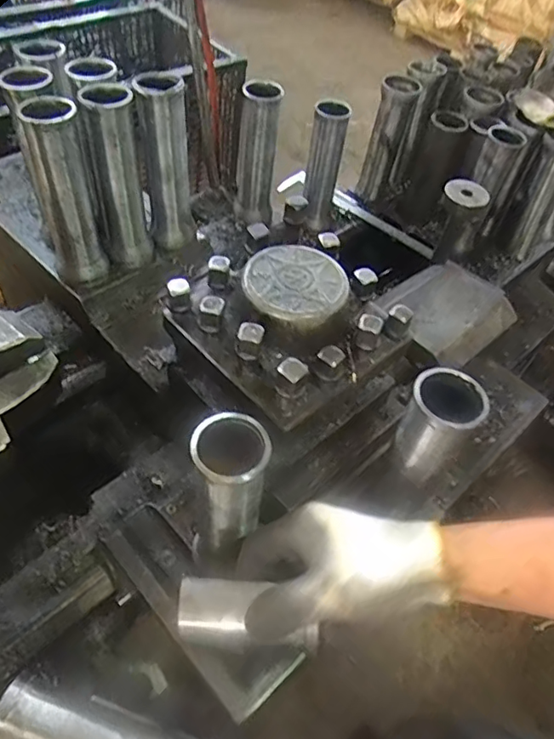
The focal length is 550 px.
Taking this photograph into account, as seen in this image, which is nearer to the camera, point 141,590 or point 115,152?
point 141,590

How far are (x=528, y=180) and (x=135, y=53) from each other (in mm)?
1679

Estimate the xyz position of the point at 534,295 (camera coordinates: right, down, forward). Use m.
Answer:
(0.427, -0.123, 0.914)

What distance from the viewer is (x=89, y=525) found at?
0.539 meters

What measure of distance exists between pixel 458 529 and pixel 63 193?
46.4 centimetres

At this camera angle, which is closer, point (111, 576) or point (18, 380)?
point (18, 380)

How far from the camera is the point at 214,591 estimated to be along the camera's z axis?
36.9cm

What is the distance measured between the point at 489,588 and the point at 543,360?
91.5 centimetres

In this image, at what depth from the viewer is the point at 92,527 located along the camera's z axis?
0.538 metres

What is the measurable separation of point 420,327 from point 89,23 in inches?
73.27

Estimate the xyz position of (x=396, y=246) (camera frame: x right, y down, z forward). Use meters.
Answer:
(0.185, -0.190, 0.848)

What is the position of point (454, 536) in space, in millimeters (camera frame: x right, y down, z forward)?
(114, 107, 358)

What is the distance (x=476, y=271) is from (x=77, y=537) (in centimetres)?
64.8

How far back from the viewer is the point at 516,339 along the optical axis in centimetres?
84.5

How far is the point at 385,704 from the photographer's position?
116.6cm

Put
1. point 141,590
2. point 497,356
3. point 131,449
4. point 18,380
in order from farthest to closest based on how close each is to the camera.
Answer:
1. point 497,356
2. point 131,449
3. point 141,590
4. point 18,380

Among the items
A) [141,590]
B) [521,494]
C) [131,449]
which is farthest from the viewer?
[521,494]

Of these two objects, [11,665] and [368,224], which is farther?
[368,224]

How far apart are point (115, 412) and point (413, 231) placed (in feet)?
1.693

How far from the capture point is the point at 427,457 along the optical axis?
0.403 m

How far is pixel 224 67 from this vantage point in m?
1.679

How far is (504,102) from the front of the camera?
2.548ft

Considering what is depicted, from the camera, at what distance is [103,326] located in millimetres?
608
